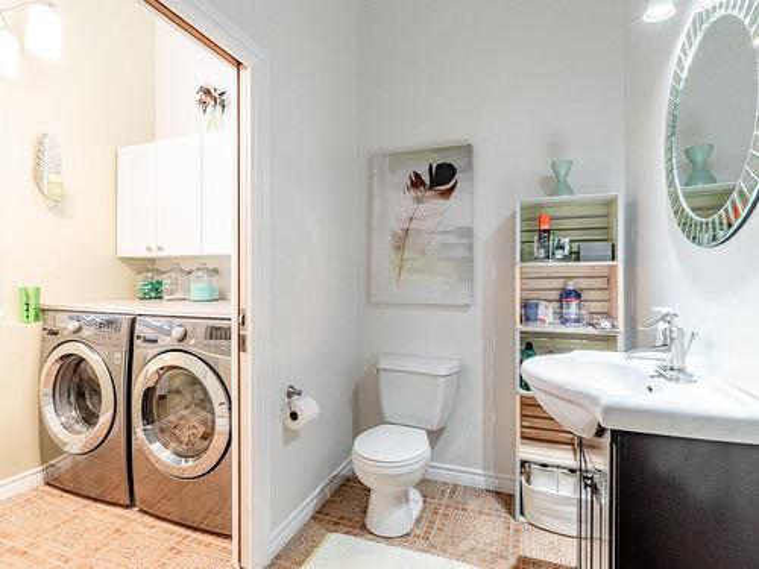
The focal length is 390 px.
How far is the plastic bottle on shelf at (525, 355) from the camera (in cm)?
203.3
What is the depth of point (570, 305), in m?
1.969
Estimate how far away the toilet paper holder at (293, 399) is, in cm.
177.4
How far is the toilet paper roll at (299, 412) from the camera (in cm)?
172.2
